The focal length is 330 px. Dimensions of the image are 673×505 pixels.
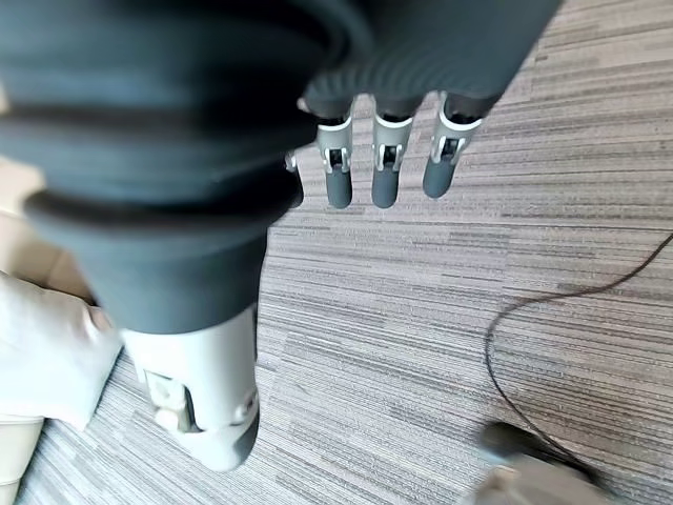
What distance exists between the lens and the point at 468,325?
632 mm

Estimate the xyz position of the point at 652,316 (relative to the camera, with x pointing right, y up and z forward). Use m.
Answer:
(0.515, -0.074, 0.514)

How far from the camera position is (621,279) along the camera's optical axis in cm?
54.5

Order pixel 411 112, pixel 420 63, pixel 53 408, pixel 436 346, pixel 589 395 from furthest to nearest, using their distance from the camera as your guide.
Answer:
pixel 53 408, pixel 436 346, pixel 589 395, pixel 411 112, pixel 420 63

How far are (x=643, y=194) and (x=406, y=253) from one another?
409 millimetres

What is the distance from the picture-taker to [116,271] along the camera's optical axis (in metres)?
0.047

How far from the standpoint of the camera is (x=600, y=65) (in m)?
0.655

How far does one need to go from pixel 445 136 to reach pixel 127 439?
3.774 feet

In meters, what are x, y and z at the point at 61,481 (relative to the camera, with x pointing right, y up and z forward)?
(-0.809, -0.661, 1.022)

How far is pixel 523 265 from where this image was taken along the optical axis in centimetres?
61.8

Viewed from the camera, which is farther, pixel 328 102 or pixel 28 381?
pixel 28 381

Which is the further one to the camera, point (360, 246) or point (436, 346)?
point (360, 246)

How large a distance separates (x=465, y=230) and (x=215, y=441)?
704 millimetres

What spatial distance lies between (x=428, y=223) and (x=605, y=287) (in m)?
0.324

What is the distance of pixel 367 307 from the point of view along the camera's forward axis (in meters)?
0.741

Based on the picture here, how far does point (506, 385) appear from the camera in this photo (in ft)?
1.891

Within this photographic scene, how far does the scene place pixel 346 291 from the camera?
77.9cm

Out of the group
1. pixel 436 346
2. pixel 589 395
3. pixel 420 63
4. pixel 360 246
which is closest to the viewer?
pixel 420 63

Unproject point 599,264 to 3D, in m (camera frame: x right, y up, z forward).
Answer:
(0.471, 0.007, 0.565)

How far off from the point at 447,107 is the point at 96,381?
124.6 centimetres

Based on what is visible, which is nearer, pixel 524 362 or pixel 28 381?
pixel 524 362

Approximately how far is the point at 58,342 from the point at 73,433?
0.340m

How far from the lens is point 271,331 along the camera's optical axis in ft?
2.768
